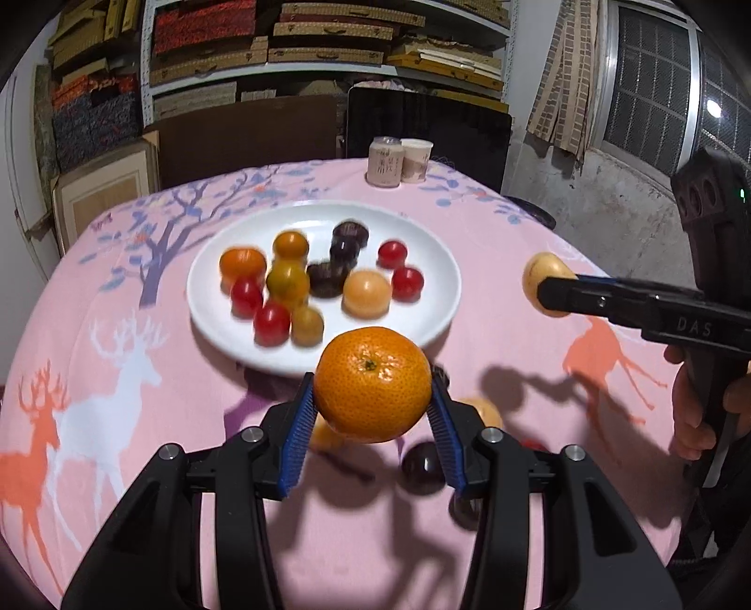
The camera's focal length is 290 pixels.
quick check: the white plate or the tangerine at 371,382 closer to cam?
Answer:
tangerine
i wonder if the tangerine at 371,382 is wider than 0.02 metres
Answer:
Yep.
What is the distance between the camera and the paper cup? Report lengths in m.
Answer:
0.487
